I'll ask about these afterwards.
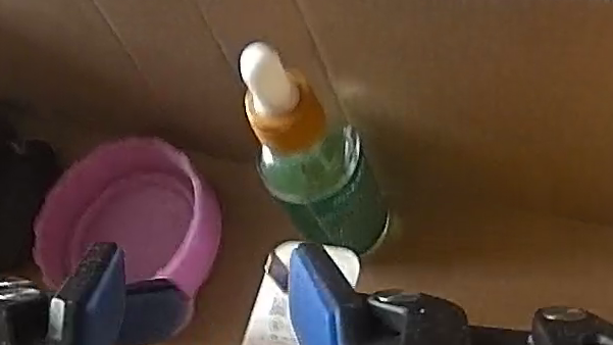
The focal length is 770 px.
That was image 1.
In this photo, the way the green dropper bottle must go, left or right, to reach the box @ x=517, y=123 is right.
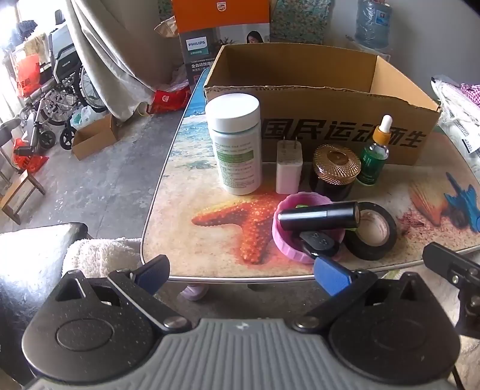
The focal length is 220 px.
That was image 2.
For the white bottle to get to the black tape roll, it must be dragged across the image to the right.
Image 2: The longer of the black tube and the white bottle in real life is the white bottle.
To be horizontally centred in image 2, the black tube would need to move left.
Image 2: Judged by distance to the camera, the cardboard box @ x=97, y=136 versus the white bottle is farther.
